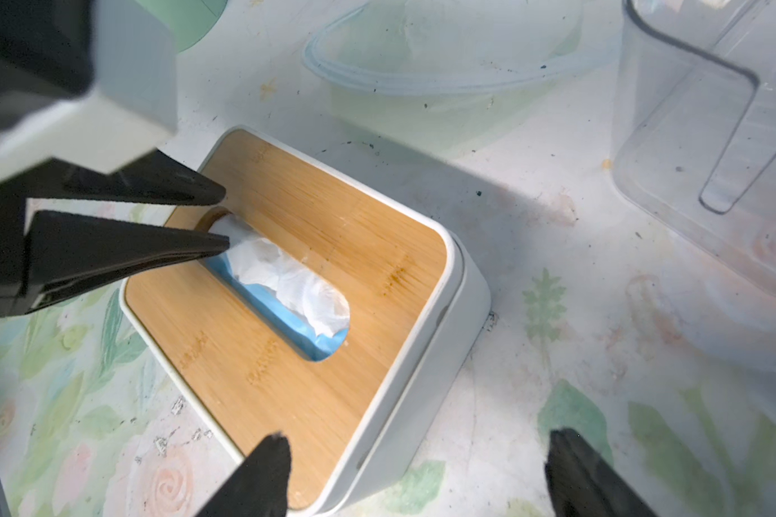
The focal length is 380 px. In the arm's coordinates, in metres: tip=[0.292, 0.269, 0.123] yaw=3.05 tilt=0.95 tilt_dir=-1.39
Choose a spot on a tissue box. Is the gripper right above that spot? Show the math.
Tissue box: at (419, 393)
Going straight down, the gripper lands at: (490, 434)
Error right in the image ≈ -0.023 m
Error up in the image ≈ 0.016 m
Image right, in the arm's axes = (cos(yaw), sin(yaw)) = (cos(3.05), sin(3.05)) = (-0.996, 0.091)
Image up, in the arm's axes = (-sin(yaw), cos(yaw)) = (-0.091, -0.996)
Move = error right × image right + error up × image up = -0.023 × (-0.996, 0.091) + 0.016 × (-0.091, -0.996) = (0.021, -0.018) m
Target = tip + move = (0.292, 0.269) + (0.021, -0.018) = (0.313, 0.251) m
Length of the move = √(0.021² + (-0.018)²) = 0.028 m
Lined up (within 0.02 m)? 0.028 ≥ 0.02, so no
